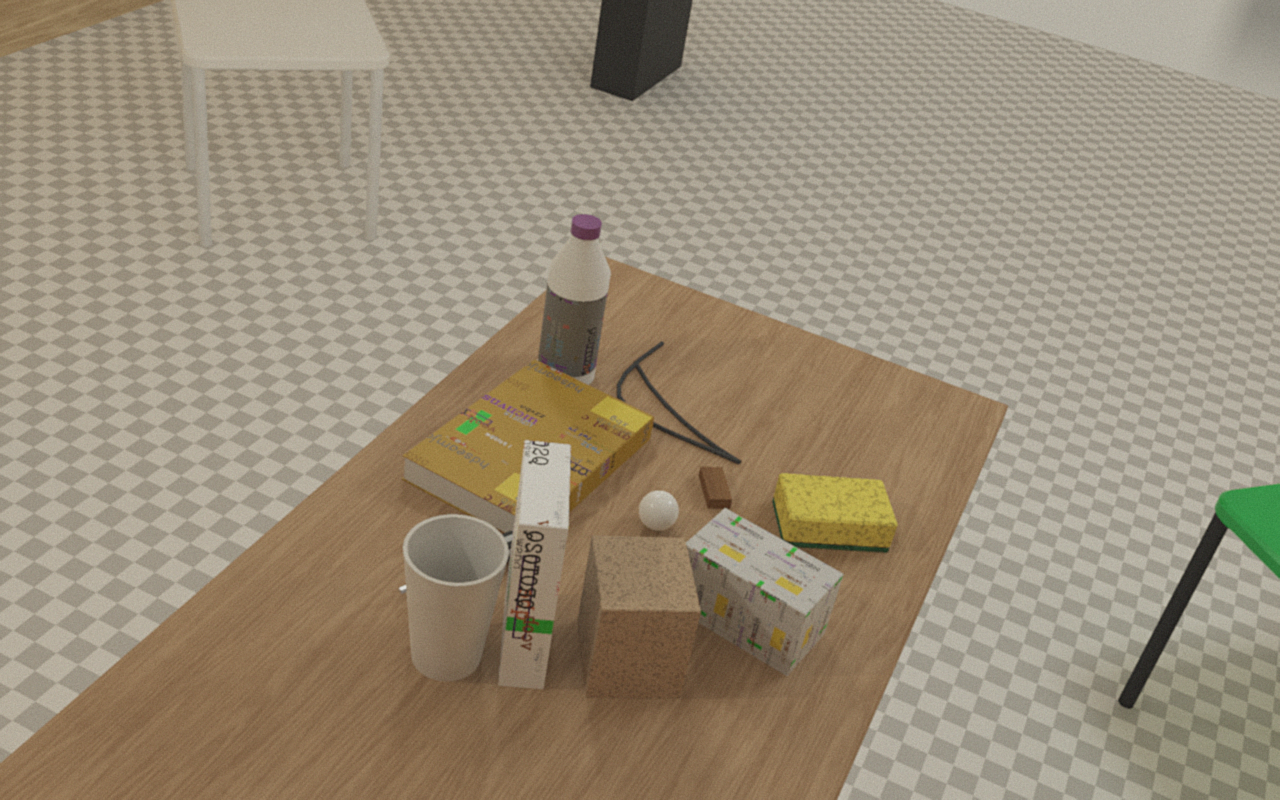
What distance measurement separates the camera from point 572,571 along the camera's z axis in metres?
1.178

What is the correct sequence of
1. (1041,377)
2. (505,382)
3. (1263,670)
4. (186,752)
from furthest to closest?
(1041,377) > (1263,670) > (505,382) > (186,752)

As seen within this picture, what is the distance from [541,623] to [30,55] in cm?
339.1

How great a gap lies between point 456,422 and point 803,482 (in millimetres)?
333

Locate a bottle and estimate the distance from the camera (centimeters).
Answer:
(575, 302), 133.8 centimeters

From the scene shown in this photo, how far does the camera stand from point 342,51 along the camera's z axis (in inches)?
116.77

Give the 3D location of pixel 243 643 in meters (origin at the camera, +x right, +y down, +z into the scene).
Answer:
(-0.310, 0.191, 1.056)

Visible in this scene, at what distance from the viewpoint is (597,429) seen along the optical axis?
1303mm

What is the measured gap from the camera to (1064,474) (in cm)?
287.3

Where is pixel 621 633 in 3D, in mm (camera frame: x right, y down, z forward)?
(-14, 177, 1024)

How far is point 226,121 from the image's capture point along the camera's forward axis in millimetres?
3623

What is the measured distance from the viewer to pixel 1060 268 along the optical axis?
11.983 feet

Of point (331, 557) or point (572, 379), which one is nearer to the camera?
point (331, 557)

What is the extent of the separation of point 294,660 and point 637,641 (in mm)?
268

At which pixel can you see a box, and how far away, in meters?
(637,617), 1.016 meters

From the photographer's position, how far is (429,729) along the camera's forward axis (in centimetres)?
101.5

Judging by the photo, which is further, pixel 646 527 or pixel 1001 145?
pixel 1001 145

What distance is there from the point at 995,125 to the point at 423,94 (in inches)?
73.14

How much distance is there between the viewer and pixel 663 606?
40.11 inches
